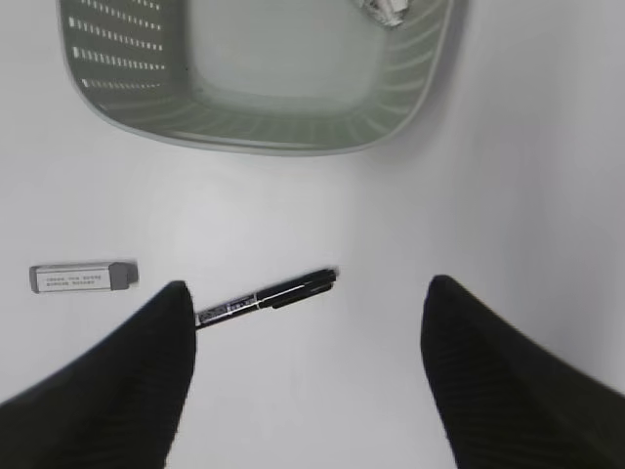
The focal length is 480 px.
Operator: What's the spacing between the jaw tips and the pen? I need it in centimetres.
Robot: Right now, the pen is 17.2 cm from the gripper tips.
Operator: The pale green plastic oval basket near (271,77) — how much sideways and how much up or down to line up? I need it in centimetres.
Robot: Lining the jaws up with the pale green plastic oval basket requires a translation of 1.8 cm left and 3.2 cm up.
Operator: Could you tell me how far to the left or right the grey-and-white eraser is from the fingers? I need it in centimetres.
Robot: The horizontal offset in the image from the tool tip to the grey-and-white eraser is 12.6 cm left.
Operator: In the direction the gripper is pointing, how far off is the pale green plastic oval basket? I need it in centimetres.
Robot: In the gripper's forward direction, the gap from the tips to the pale green plastic oval basket measures 18.4 cm.
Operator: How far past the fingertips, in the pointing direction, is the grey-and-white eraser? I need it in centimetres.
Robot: In the pointing direction, the distance still to close between the jaws and the grey-and-white eraser is 15.2 cm.
